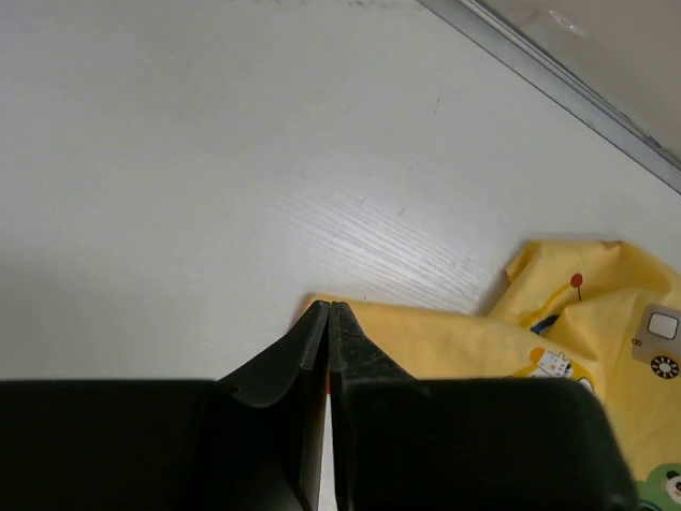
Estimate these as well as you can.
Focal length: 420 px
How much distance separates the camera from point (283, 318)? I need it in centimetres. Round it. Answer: 30
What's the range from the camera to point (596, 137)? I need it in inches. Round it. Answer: 15
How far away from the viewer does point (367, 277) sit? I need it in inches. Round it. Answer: 13
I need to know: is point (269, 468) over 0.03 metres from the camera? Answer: Yes
